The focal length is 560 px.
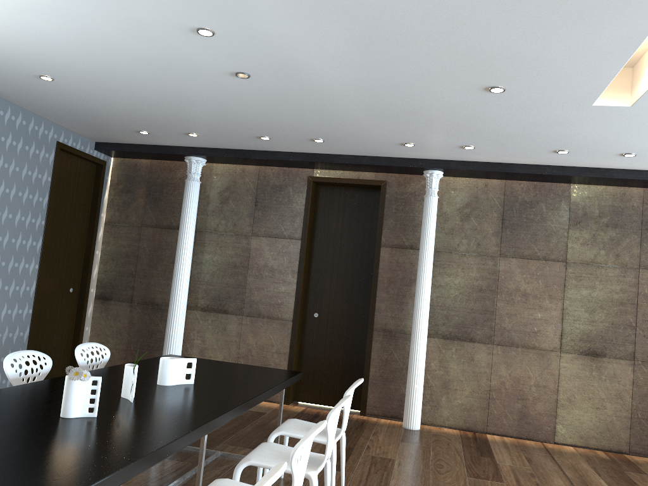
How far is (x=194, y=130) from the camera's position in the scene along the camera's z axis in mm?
6097

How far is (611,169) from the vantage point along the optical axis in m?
5.91

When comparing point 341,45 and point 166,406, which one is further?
point 341,45

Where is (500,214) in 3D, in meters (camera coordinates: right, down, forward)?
(2.05, -0.33, 6.50)

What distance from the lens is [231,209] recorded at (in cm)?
715

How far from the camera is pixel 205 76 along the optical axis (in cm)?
442

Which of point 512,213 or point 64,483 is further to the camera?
point 512,213

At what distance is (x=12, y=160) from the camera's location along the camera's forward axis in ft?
19.1

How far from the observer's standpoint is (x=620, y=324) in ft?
20.1

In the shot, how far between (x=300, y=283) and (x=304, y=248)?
438mm

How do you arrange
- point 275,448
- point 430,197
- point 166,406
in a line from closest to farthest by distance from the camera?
point 166,406, point 275,448, point 430,197

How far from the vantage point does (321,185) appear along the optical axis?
7.20 m

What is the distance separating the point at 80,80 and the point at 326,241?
11.2ft

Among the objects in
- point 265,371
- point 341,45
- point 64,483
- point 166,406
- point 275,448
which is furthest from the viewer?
point 265,371

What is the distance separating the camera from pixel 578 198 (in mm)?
6353

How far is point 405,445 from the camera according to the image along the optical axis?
548cm

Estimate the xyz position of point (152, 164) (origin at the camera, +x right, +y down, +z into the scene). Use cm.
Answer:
(-228, -104, 744)

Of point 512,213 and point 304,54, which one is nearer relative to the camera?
point 304,54

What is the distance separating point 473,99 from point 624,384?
3803mm

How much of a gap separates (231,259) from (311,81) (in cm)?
331

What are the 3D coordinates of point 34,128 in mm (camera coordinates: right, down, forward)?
(-3139, -1238, 6084)

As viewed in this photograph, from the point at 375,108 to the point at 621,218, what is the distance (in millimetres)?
3339

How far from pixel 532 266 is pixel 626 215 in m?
1.15
